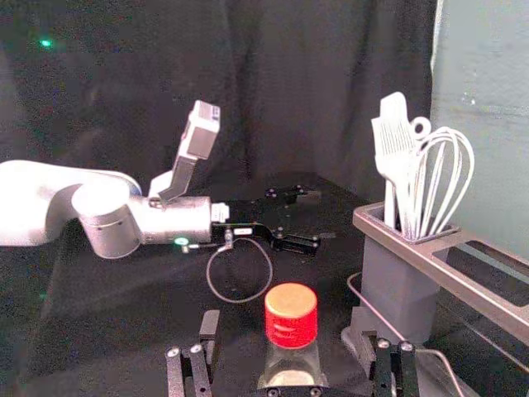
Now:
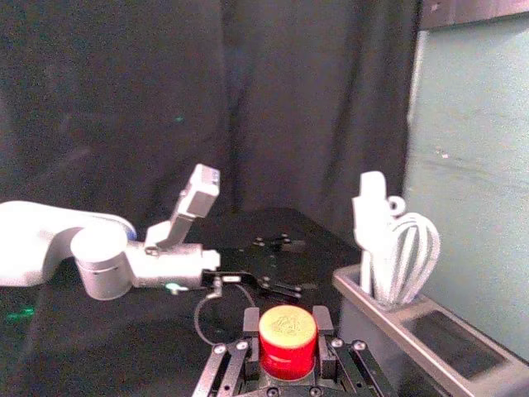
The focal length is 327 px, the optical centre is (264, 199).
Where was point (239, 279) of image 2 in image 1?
[251, 231]
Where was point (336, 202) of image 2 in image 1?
[355, 163]
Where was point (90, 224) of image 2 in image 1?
[92, 181]
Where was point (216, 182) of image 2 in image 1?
[216, 118]
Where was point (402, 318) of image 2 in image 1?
[433, 248]
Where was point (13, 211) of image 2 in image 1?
[12, 170]
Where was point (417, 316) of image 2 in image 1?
[449, 245]
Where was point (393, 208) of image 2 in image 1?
[417, 131]
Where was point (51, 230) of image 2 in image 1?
[52, 187]
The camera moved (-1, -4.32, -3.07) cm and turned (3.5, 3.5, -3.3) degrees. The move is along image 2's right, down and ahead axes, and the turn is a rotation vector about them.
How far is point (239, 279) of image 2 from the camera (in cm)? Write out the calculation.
Match in image 1: (251, 231)
Lens distortion: small
Corrected for the turn = (251, 231) rotated by (-3.5, -3.5, 3.3) degrees = (228, 250)
Shift in y = 250 − 279 = -29 px
Pixels from centre = 250 − 199 = 51 px
Depth = (focal length × move down − pixels from centre × move ahead) ÷ shift = (327 × (-4.32) − 51 × (-3.07)) ÷ (-29) = (-1412.64 − (-156.57)) ÷ (-29) = -1256.07 ÷ (-29) = 43.3 cm
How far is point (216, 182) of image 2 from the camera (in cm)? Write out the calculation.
Match in image 1: (216, 118)
Lens distortion: small
Corrected for the turn = (216, 118) rotated by (-3.5, -3.5, 3.3) degrees = (200, 135)
Shift in y = 135 − 182 = -47 px
Pixels from centre = 135 − 199 = -64 px
Depth = (focal length × move down − pixels from centre × move ahead) ÷ shift = (327 × (-4.32) − (-64) × (-3.07)) ÷ (-47) = (-1412.64 − 196.48) ÷ (-47) = -1609.12 ÷ (-47) = 34.2 cm
